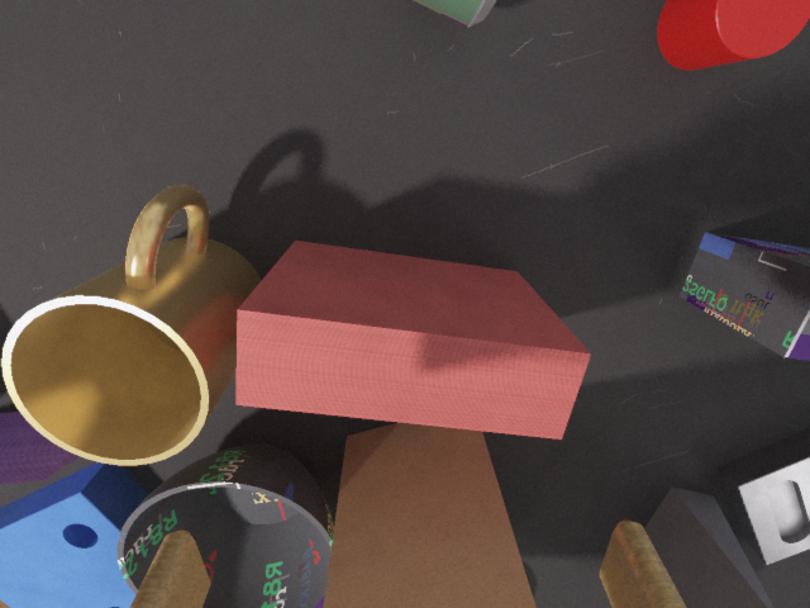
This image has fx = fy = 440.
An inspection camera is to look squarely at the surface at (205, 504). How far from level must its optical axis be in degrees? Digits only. 34
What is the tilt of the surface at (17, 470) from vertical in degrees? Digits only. 0
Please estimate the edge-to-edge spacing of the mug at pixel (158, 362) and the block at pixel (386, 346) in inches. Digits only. 0.5
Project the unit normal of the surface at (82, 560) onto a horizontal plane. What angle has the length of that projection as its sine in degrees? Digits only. 0
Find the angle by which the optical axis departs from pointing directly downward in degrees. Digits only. 22
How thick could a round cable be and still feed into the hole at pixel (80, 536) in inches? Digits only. 0.8
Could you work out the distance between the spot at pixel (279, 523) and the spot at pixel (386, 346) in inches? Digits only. 8.8
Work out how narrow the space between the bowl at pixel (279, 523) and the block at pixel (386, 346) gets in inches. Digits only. 2.9
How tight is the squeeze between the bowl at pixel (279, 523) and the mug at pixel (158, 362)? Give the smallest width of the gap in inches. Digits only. 1.4
